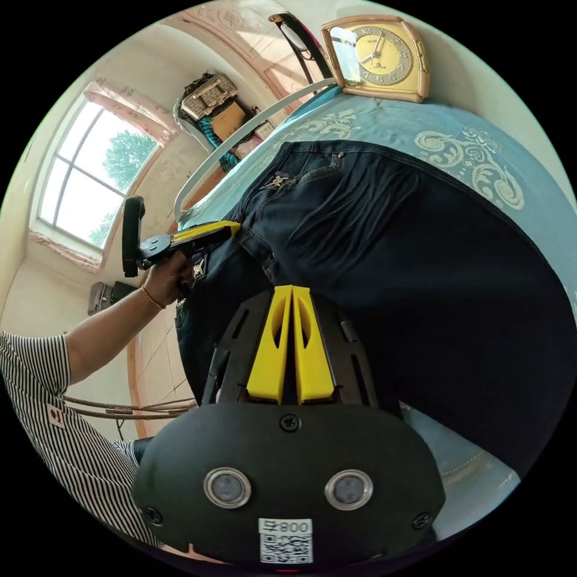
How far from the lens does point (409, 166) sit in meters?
0.166

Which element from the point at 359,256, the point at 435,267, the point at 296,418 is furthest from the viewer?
the point at 359,256

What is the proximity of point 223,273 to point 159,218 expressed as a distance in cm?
316.2

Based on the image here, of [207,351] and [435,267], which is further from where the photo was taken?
[207,351]

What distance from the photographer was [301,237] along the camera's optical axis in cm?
23.5

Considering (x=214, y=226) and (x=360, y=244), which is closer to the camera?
(x=360, y=244)

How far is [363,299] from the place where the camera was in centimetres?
17.4

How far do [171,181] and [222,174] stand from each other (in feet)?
2.797

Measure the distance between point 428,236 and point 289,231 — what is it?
19.1 centimetres

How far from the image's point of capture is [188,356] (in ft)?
0.970

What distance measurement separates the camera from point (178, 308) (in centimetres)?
34.8

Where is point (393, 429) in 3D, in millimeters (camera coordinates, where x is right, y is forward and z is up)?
(36, 40, -46)

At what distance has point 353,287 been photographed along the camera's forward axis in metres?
0.184

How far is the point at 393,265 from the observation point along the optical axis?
168 mm

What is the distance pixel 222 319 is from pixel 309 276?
168mm

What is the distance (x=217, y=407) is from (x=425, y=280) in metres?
0.201

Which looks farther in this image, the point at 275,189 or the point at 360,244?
the point at 275,189

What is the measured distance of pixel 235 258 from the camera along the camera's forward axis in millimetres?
301

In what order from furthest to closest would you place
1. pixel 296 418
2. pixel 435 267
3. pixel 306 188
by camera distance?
pixel 306 188, pixel 435 267, pixel 296 418

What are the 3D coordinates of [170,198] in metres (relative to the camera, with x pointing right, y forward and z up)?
(-1.971, 2.118, 1.583)

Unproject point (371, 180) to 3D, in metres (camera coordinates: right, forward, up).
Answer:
(0.120, 0.200, 0.170)

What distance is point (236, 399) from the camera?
0.183 ft

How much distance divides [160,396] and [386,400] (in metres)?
2.561
